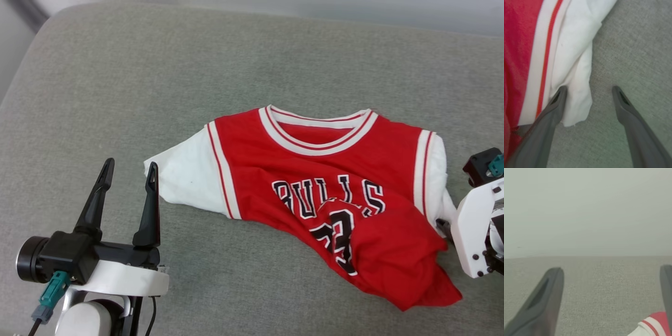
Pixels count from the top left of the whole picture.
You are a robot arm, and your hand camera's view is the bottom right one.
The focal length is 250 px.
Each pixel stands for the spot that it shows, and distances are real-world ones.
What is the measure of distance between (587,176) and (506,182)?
0.663 feet

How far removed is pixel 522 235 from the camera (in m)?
0.693

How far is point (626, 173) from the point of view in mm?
565

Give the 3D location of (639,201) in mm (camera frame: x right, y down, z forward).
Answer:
(126, -124, 586)

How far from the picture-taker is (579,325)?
298 mm

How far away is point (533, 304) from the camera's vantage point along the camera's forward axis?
0.088 metres

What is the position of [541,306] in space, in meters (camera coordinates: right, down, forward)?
(-0.016, 0.018, 0.085)

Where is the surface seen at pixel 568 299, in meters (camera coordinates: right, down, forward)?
(-0.027, 0.067, 0.348)

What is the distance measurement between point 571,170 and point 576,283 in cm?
31.6

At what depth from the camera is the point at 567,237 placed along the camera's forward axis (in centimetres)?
66.8

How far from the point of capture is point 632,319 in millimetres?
292

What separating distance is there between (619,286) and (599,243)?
11.90 inches

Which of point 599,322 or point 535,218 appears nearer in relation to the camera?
point 599,322

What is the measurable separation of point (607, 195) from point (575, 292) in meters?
0.312

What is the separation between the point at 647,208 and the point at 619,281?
28.1cm

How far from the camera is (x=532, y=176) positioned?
0.613 m

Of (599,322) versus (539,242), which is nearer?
(599,322)

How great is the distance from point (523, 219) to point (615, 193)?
25.5 centimetres

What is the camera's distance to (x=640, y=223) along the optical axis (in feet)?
2.000

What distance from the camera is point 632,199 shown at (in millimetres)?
588
